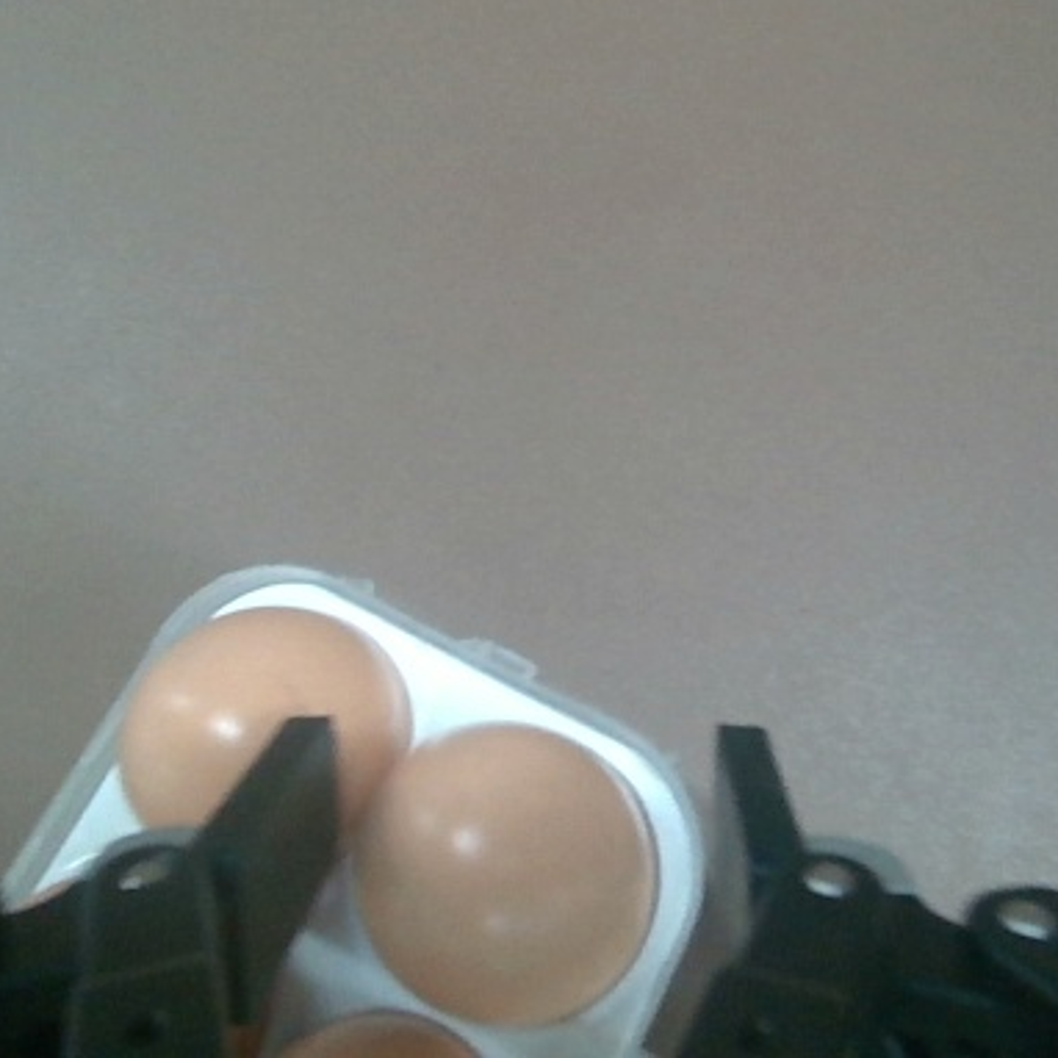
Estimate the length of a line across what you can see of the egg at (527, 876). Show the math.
Real size ≈ 4.3 cm
Edges: (358, 876), (655, 876)
Size in pixels = 655 - 358 = 297 px
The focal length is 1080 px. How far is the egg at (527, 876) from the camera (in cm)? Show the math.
Depth = focal length · real size / size in pixels = 1080 · 4.3 / 297 = 15.6 cm
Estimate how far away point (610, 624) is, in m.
0.213
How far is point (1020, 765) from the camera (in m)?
0.196
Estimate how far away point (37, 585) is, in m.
0.228
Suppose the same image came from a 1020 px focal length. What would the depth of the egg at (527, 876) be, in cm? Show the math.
Depth = focal length · real size / size in pixels = 1020 · 4.3 / 297 = 14.8 cm
